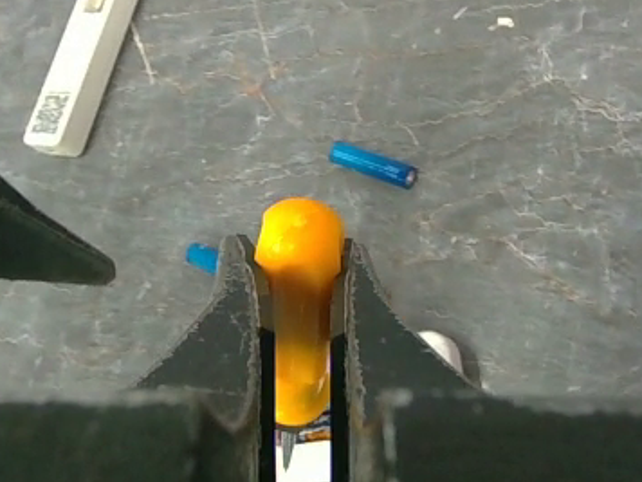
(1) Which of point [603, 333] and point [36, 320] is the camera farther from? Answer in a sentence.
Solution: Seen from the camera, of point [603, 333] and point [36, 320] the further one is point [36, 320].
(2) Compute the depth of point [397, 177] in camera coordinates. Answer in a sentence.
Solution: The distance from the camera to point [397, 177] is 30.1 centimeters.
(3) How far does point [36, 320] sit from point [321, 434]? Answer in a sentence.
Solution: The actual distance between point [321, 434] and point [36, 320] is close to 20.5 centimeters.
(4) What's the distance from my viewpoint to point [44, 38]? Answer in a sentence.
Solution: The distance from the camera to point [44, 38] is 48.6 centimeters.
(5) In three-dimensional space, how far apart are point [549, 55] and point [44, 38]? Answer in a sentence.
Solution: The distance from point [549, 55] to point [44, 38] is 35.7 centimeters.
(6) 12 centimeters: is point [321, 434] farther than that from the camera?
Solution: yes
(7) Depth of point [549, 55] from the viewer? Answer in a sentence.
Solution: Point [549, 55] appears at a camera distance of 29.2 centimeters.
